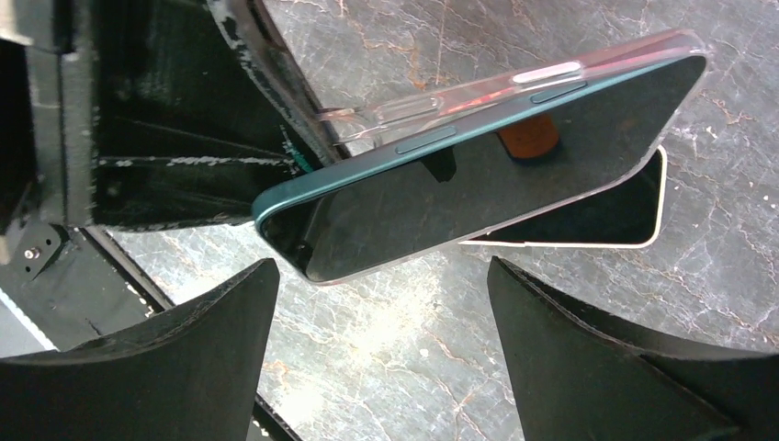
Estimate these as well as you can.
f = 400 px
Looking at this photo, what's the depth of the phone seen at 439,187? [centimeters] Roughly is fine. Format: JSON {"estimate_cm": 12}
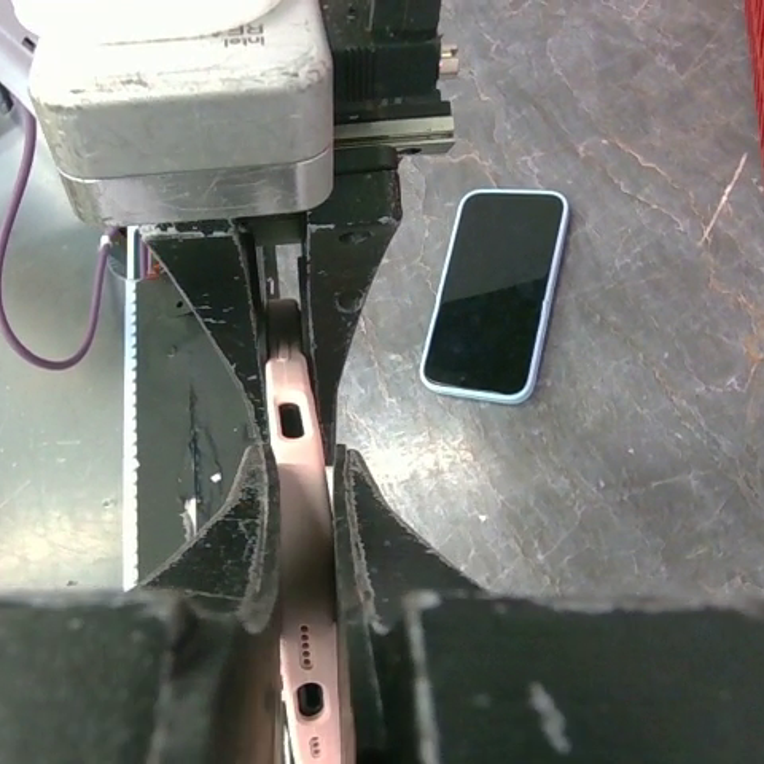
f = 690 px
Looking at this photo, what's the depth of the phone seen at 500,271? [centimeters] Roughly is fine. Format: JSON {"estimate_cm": 46}
